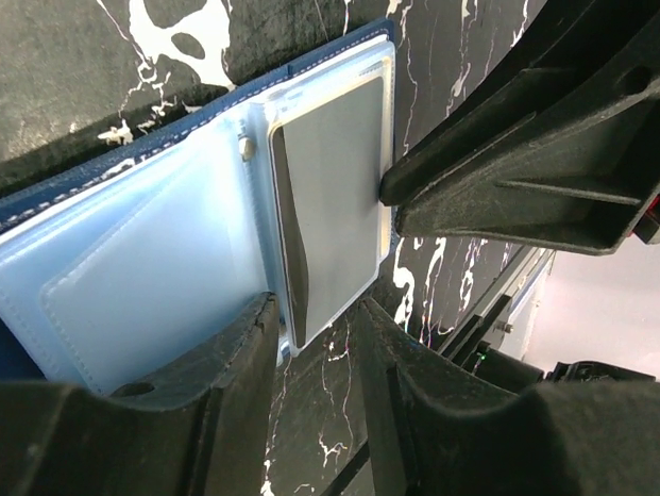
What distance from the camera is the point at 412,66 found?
196mm

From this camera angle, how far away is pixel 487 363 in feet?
1.377

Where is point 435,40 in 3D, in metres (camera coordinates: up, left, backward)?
(0.092, -0.047, -0.205)

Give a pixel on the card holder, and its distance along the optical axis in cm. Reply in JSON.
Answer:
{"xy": [146, 259], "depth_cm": 10.2}

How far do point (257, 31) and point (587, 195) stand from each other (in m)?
0.117

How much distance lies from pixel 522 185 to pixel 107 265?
12.6 cm

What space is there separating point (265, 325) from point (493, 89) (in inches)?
4.51

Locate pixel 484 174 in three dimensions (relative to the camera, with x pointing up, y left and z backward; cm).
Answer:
(2.4, -4.9, -14.8)

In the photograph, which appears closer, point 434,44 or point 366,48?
point 366,48

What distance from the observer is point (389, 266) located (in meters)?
0.239

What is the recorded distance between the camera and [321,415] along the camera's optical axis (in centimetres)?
22.8

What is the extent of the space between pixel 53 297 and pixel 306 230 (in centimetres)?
7.9

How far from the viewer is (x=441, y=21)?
0.204m

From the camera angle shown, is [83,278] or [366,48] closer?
[83,278]

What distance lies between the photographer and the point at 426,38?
199mm

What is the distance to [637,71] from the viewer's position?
128 mm

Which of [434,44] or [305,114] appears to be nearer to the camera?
[305,114]

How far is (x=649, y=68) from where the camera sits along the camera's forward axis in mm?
124
